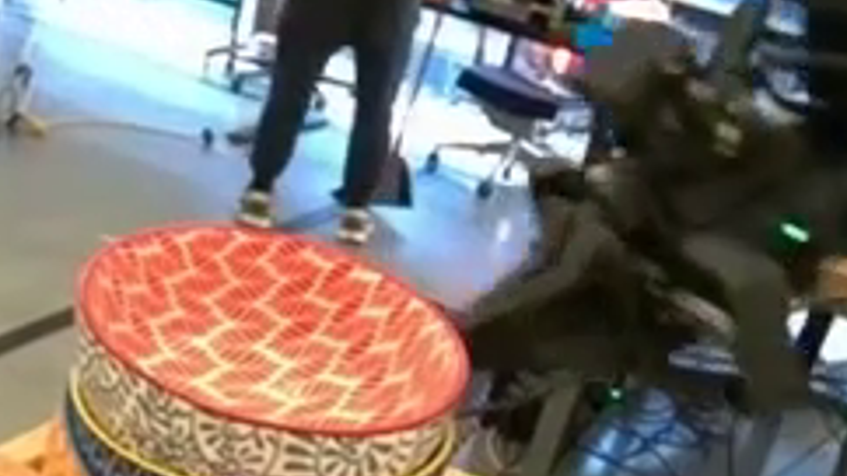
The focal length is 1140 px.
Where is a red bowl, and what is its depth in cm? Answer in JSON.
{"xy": [246, 320], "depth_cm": 35.5}
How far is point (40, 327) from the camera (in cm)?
282.3
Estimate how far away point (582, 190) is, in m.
0.424
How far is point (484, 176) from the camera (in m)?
4.935
